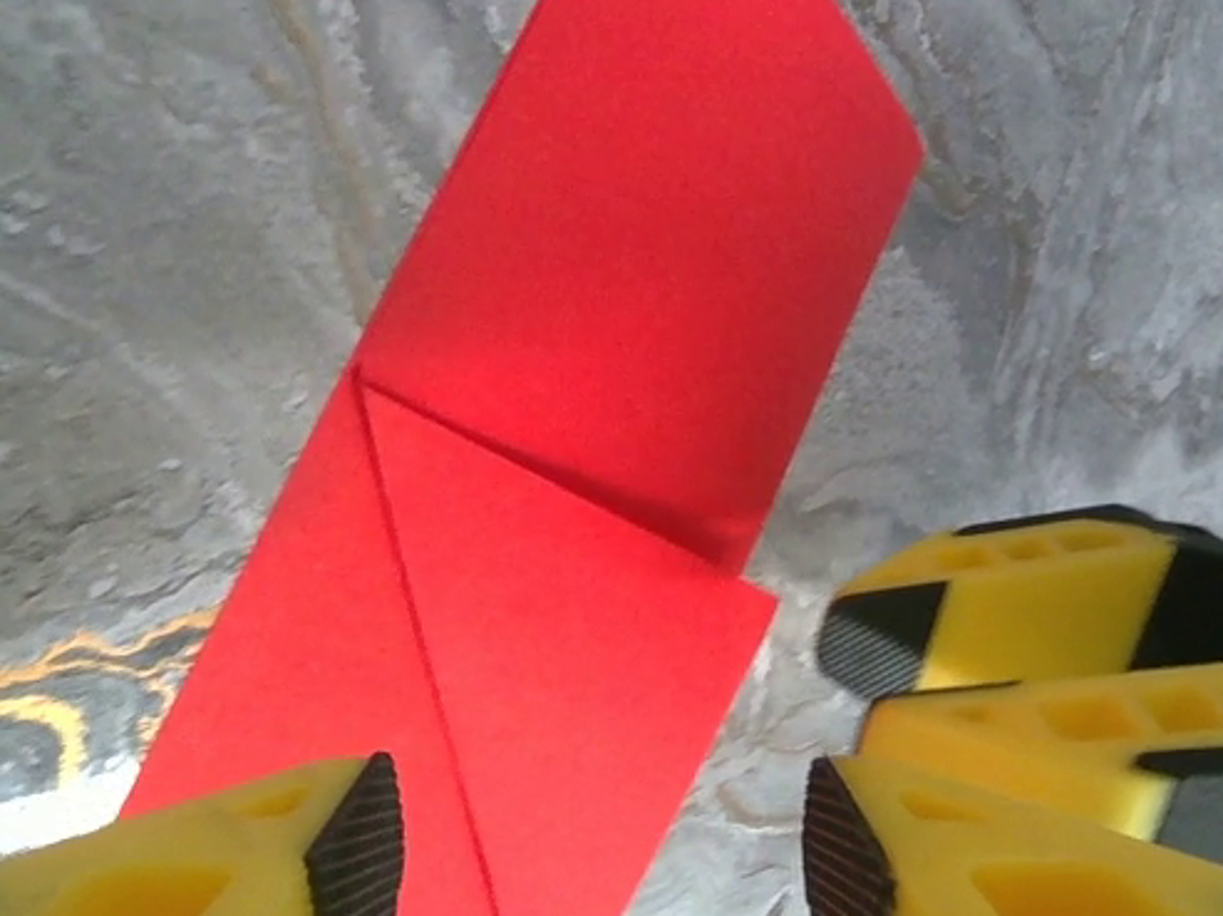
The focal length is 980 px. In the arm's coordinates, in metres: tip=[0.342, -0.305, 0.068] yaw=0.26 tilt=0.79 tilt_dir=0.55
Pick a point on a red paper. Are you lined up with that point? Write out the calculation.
Red paper: at (489, 589)
Where the gripper would land, going straight down: (331, 640)
Gap right in the picture ≈ 0.026 m
Gap up in the picture ≈ -0.001 m
Picture right, in the arm's axes = (cos(yaw), sin(yaw)) = (cos(0.26), sin(0.26)) = (0.966, 0.257)
Picture up, in the arm's axes = (-sin(yaw), cos(yaw)) = (-0.257, 0.966)
Move = gap right · picture right + gap up · picture up = 0.026 · (0.966, 0.257) + (-0.001) · (-0.257, 0.966) = (0.025, 0.006) m
Goal = tip + move = (0.342, -0.305) + (0.025, 0.006) = (0.367, -0.299) m
Length of the move = √(0.025² + 0.006²) = 0.026 m
Lined up (within 0.02 m)? 0.026 ≥ 0.02, so no
